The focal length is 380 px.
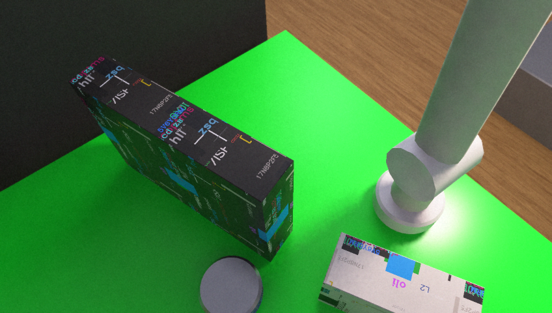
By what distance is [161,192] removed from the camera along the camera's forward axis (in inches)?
23.83

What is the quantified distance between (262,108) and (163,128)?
0.967 ft

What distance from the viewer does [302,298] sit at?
51.2 centimetres

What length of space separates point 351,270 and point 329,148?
0.252 meters

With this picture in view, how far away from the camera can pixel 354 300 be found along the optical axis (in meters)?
0.436

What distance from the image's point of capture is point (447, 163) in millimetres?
424

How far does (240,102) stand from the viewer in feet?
2.299

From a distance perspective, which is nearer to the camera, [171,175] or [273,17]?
[171,175]

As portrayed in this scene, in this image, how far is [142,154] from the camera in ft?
1.697

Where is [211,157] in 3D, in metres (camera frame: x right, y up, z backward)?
(-0.068, -0.001, -0.397)

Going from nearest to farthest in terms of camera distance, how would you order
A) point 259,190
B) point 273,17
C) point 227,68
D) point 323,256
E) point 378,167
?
point 259,190
point 323,256
point 378,167
point 227,68
point 273,17

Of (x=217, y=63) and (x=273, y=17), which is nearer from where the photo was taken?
(x=217, y=63)

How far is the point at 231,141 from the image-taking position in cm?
40.7

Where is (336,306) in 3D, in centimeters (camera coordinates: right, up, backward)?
(8.0, -19.9, -49.7)

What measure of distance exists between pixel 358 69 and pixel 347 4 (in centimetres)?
43.8

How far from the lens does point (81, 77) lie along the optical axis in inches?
18.31

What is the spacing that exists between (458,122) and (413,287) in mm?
191
